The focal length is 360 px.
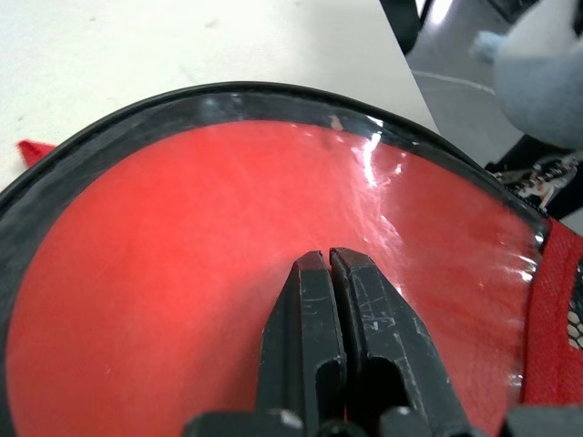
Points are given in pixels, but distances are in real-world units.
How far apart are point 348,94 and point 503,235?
4.00 inches

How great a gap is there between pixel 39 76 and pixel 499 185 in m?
0.209

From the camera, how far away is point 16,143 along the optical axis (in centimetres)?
13.5

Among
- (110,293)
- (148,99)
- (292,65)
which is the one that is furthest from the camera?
(292,65)

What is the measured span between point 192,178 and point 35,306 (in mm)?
56

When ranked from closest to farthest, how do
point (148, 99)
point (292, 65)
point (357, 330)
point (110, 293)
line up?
point (357, 330) → point (110, 293) → point (148, 99) → point (292, 65)

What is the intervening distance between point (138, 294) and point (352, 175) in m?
0.085

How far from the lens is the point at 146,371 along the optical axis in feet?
0.286

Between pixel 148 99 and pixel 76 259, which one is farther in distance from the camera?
pixel 148 99

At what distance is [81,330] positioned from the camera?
0.089m

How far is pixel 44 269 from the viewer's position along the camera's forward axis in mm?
95

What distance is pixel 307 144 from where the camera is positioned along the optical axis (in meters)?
0.141

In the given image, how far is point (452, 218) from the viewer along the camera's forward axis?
0.134 m

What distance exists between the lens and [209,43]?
0.196 meters

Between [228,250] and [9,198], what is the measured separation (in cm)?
6.3

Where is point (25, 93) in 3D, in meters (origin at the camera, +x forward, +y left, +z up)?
(0.153, 0.116, 0.056)

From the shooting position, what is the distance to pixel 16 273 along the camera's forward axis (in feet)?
0.304

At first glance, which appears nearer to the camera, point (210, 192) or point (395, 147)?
point (210, 192)

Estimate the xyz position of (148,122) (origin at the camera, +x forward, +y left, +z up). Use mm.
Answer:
(128, 52, 36)

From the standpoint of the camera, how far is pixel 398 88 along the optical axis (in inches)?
7.68

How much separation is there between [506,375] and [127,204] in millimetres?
123

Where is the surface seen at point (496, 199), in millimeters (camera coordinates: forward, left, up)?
(144, -82, 9)

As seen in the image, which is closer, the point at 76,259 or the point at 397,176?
the point at 76,259
